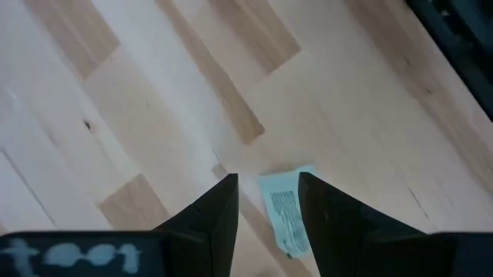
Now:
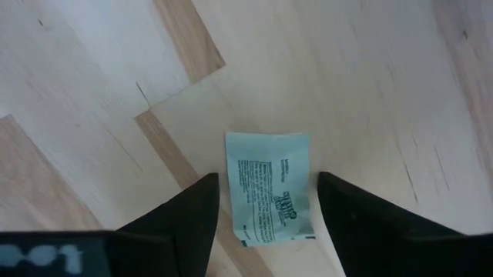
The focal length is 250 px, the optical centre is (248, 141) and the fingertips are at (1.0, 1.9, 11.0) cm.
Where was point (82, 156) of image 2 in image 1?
[180, 196]
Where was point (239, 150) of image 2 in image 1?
[270, 185]
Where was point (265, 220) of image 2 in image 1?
[297, 234]
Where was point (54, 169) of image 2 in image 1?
[162, 206]
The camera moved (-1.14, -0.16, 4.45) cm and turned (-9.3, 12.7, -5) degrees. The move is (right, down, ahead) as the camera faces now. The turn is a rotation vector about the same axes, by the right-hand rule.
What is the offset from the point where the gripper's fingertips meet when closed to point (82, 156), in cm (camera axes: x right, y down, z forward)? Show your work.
Same point in image 1: (180, 196)
Lens distortion: small
Without the rotation = (180, 196) rotated by (9.3, -12.7, 5) degrees = (115, 149)
Disparity in x = 115 - 82 = 33 px
Pixels from centre = 115 - 248 = -133 px
Depth = (focal length * move right - pixels from centre * move ahead) / disparity = (250 * (-1.14) - (-133) * 4.45) / 33 = (-285 - (-591.85)) / 33 = 306.85 / 33 = 9.3 cm
Right of the camera = (x - centre x) * depth / focal length = (82 - 248) * 9.3 / 250 = -6.2 cm
Down from the camera = (y - centre y) * depth / focal length = (156 - 141) * 9.3 / 250 = 0.6 cm
From the fingertips = (right, down, depth) - fingertips = (-6.2, 0.6, 9.3) - (1.0, 1.9, 11.0) = (-7.2, -1.3, -1.7) cm
Between the fingers? no
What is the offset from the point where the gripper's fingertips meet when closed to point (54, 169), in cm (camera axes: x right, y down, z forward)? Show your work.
Same point in image 1: (162, 206)
Lens distortion: small
Without the rotation = (162, 206) rotated by (9.3, -12.7, 5) degrees = (93, 158)
Disparity in x = 93 - 54 = 39 px
Pixels from centre = 93 - 248 = -155 px
Depth = (focal length * move right - pixels from centre * move ahead) / disparity = (250 * (-1.14) - (-155) * 4.45) / 39 = (-285 - (-689.75)) / 39 = 404.75 / 39 = 10.4 cm
Right of the camera = (x - centre x) * depth / focal length = (54 - 248) * 10.4 / 250 = -8.1 cm
Down from the camera = (y - centre y) * depth / focal length = (169 - 141) * 10.4 / 250 = 1.2 cm
From the fingertips = (right, down, depth) - fingertips = (-8.1, 1.2, 10.4) - (1.0, 1.9, 11.0) = (-9.1, -0.7, -0.6) cm
Between the fingers? no
